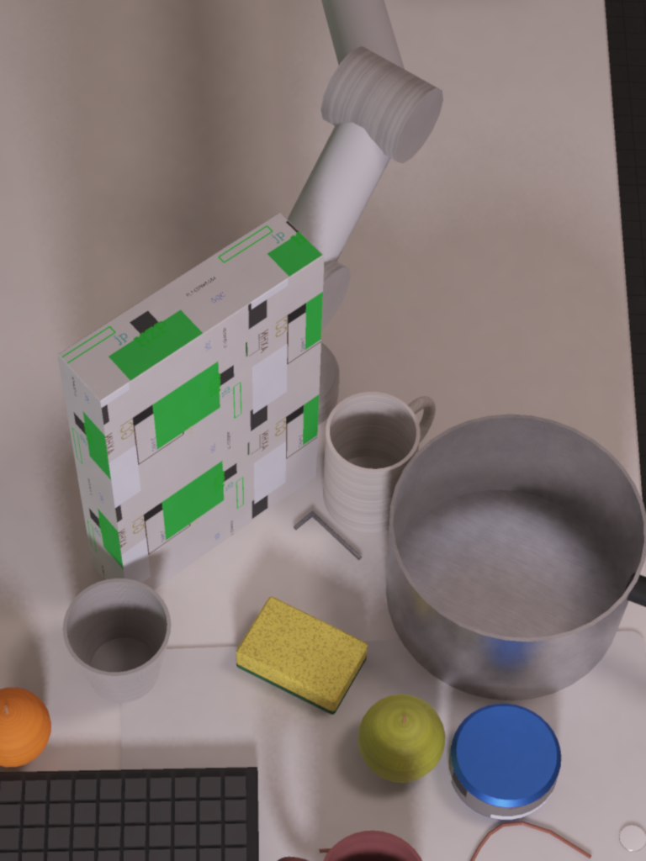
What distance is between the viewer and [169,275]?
180.3 centimetres

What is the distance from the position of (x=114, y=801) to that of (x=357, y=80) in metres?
0.582

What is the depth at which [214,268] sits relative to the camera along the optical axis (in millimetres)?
1420

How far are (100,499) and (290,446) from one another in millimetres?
184

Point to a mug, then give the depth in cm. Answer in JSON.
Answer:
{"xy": [370, 445], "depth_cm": 168.8}

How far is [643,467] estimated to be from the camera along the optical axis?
2700 mm

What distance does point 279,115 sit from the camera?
1.903m

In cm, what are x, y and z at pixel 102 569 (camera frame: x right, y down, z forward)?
(-18.0, 11.3, 162.8)

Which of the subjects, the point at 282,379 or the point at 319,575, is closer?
the point at 282,379

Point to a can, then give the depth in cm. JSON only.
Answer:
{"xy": [504, 761], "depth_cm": 152.7}

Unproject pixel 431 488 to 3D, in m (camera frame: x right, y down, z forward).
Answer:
(0.089, 0.048, 1.644)

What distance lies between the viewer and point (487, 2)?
1985 mm

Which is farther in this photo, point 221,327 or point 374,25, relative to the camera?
point 374,25

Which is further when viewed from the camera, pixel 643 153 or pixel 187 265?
pixel 643 153

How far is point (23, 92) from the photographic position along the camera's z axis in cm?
191.1

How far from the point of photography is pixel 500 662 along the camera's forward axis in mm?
1527

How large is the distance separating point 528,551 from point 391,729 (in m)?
0.226

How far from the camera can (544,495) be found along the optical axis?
168.0 cm

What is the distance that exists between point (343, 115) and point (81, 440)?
32.8 cm
